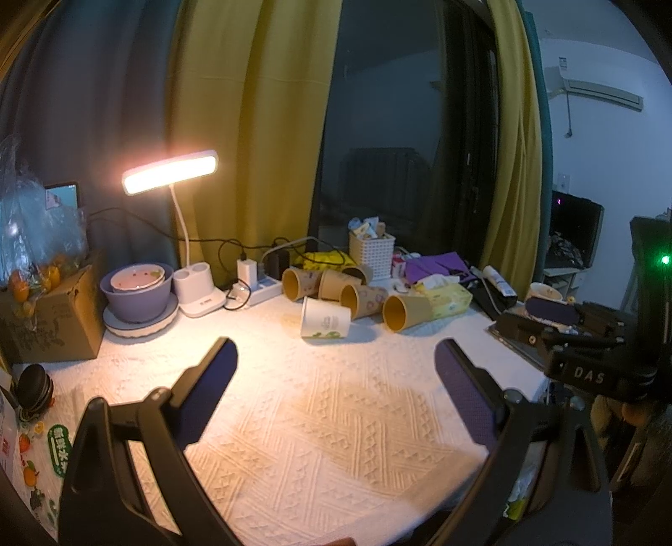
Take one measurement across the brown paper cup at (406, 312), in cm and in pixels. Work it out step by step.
Actual size: about 6.3 cm
Edges: (400, 294), (412, 326)
Size in the image = sqrt((412 - 400)^2 + (326 - 294)^2) = 34 px
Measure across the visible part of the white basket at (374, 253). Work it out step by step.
Actual size: about 11.1 cm
Edges: (351, 256), (392, 256)
Size in the image = 392 - 351 = 41 px
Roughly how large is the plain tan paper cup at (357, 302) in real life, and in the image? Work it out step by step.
Actual size: about 8.9 cm
Edges: (340, 301), (383, 304)
Size in the image = sqrt((383 - 340)^2 + (304 - 301)^2) = 43 px
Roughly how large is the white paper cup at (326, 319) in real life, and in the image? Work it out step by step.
Actual size: about 8.3 cm
Edges: (301, 317), (350, 322)
Size in the image = sqrt((350 - 301)^2 + (322 - 317)^2) = 49 px
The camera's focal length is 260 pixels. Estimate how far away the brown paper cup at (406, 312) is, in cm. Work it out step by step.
Distance from the camera = focal length * actual size / size in the image = 260 * 6.3 / 34 = 48.2 cm
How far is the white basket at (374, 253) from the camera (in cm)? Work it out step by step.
Distance from the camera = focal length * actual size / size in the image = 260 * 11.1 / 41 = 70.4 cm
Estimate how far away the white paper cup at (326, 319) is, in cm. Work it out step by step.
Distance from the camera = focal length * actual size / size in the image = 260 * 8.3 / 49 = 44.0 cm
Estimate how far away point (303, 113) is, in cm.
48.0
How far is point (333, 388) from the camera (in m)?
0.338
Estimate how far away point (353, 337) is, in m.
0.459
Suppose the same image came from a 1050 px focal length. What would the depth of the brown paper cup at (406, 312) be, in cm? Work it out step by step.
Distance from the camera = focal length * actual size / size in the image = 1050 * 6.3 / 34 = 194.6 cm
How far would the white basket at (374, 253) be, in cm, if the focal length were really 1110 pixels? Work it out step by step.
Distance from the camera = focal length * actual size / size in the image = 1110 * 11.1 / 41 = 300.5 cm
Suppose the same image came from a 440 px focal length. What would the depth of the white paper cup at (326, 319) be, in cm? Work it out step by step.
Distance from the camera = focal length * actual size / size in the image = 440 * 8.3 / 49 = 74.5 cm
